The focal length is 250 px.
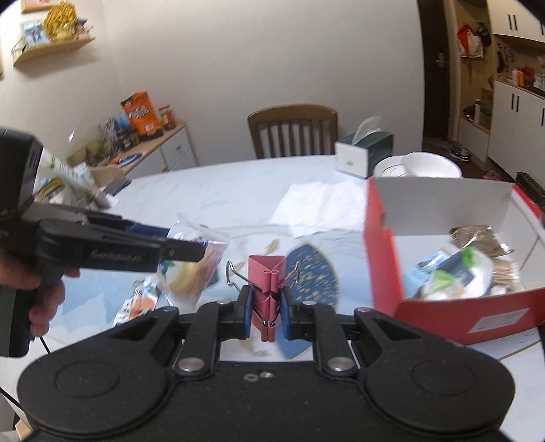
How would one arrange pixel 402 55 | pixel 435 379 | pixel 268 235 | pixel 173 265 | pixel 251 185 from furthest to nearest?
pixel 402 55, pixel 251 185, pixel 268 235, pixel 173 265, pixel 435 379

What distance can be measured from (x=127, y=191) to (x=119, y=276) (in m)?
0.422

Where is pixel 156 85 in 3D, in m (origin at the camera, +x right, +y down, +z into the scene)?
(-0.608, -0.808, 1.124)

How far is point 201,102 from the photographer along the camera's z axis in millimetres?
1185

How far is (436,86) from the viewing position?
6.783 ft

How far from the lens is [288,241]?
0.417 metres

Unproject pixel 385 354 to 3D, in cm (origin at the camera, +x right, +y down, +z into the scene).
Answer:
(3.2, 3.3, 5.8)

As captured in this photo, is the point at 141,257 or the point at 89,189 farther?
the point at 89,189

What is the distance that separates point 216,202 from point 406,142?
1148 mm

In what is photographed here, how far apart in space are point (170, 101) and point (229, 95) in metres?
0.340

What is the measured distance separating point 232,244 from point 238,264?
0.166 feet

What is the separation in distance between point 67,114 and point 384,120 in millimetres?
1532

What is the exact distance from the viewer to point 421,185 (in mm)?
315

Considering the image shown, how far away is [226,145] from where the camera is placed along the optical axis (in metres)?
1.334

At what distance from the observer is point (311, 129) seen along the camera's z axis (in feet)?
3.867

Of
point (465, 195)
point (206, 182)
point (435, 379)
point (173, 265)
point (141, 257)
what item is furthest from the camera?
point (206, 182)

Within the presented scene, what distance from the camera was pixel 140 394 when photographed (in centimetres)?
4.2

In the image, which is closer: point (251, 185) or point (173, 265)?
point (173, 265)

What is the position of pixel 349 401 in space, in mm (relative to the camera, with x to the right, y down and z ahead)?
(18, 37, 45)

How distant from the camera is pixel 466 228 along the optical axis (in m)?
0.304

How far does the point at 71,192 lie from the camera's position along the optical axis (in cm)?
58.6

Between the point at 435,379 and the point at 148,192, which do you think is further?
the point at 148,192

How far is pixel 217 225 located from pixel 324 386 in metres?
0.454
